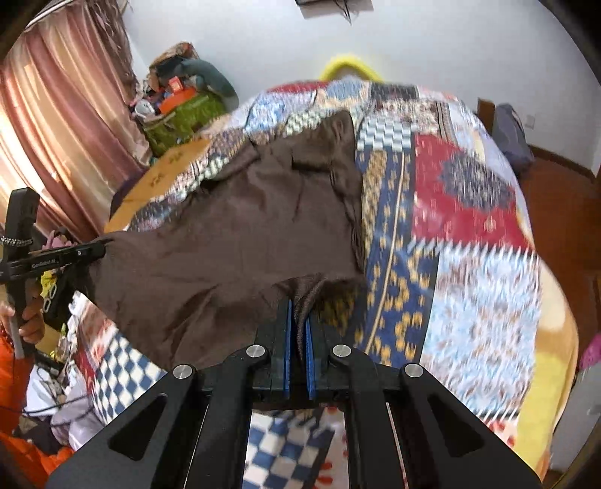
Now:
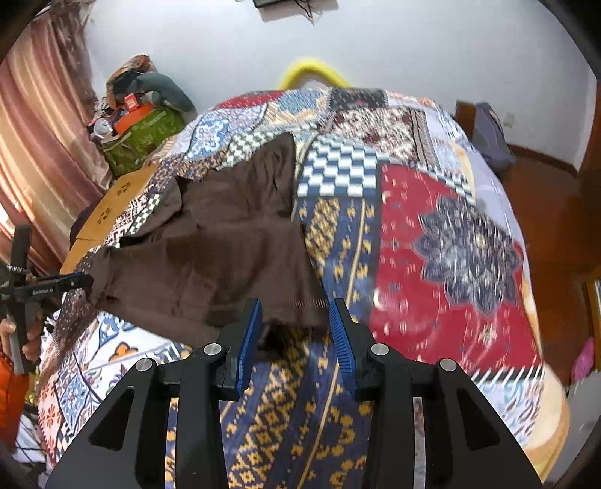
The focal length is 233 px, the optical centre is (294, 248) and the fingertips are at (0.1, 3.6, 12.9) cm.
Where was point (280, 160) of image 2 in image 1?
[342, 127]
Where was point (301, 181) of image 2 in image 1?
[359, 141]
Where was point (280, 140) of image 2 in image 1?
[339, 114]
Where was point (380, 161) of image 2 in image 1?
[413, 132]
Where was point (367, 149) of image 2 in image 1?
[404, 123]
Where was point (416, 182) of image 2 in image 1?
[438, 145]
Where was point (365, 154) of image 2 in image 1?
[403, 127]
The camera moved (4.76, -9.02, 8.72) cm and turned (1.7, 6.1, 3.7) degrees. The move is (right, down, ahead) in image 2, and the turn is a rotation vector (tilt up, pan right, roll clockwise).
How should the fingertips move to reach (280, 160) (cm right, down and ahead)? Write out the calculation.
Match in image 1: (342, 127)
Lens distortion: too large to triangulate
Estimated depth ~ 27.8 cm
Right of the camera ~ -1.7 cm
Down from the camera ~ -11.1 cm
Offset = (right, down, depth) - fingertips = (-1.7, -11.1, 27.8) - (0.1, 3.6, 12.9) = (-1.8, -14.7, 14.9) cm
Between the fingers? no
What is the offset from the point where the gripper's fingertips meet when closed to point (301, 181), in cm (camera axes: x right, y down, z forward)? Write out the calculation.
Match in image 1: (359, 141)
Lens distortion: too large to triangulate
Estimated depth ~ 25.6 cm
Right of the camera ~ 0.8 cm
Down from the camera ~ -7.6 cm
Offset = (right, down, depth) - fingertips = (0.8, -7.6, 25.6) - (0.1, 3.6, 12.9) = (0.7, -11.2, 12.7) cm
Between the fingers? no
